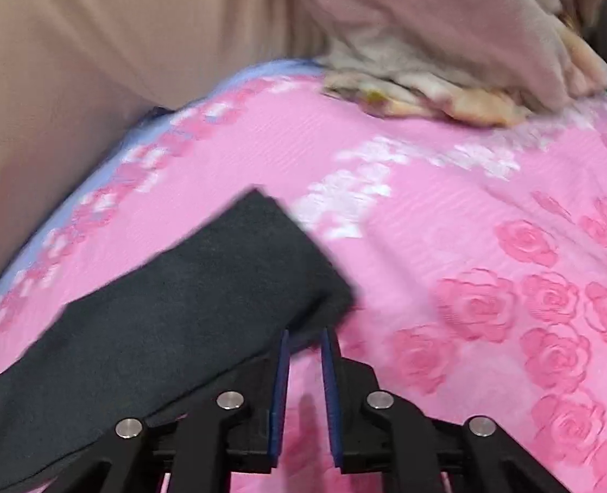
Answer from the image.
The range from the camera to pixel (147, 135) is forty-three centimetres.
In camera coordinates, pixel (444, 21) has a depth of twenty-three centimetres.
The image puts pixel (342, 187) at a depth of twenty-one centimetres.
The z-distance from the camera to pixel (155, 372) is seventeen centimetres.
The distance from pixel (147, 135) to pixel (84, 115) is eleven centimetres.
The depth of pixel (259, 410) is eight centimetres.
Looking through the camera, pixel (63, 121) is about thirty-seven centimetres away.
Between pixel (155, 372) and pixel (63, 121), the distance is forty-two centimetres.
